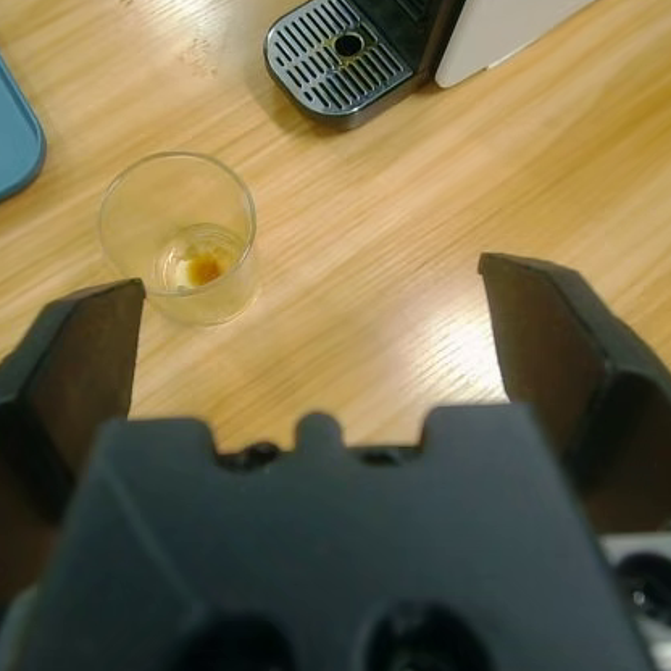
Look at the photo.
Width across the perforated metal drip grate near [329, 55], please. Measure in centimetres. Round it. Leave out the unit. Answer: 7
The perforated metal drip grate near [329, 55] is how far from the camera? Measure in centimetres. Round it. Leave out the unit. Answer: 31
